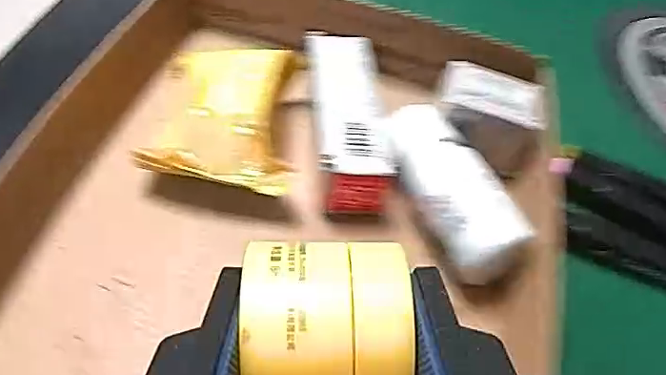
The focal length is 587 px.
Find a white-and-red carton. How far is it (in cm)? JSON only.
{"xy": [350, 119], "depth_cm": 25.2}
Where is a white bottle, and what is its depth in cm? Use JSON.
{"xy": [461, 196], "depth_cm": 23.1}
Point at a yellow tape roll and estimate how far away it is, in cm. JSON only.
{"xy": [327, 332], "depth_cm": 10.0}
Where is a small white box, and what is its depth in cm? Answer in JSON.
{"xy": [492, 96], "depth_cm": 27.0}
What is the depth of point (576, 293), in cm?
24.4
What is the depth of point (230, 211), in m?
0.25
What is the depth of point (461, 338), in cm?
9.2
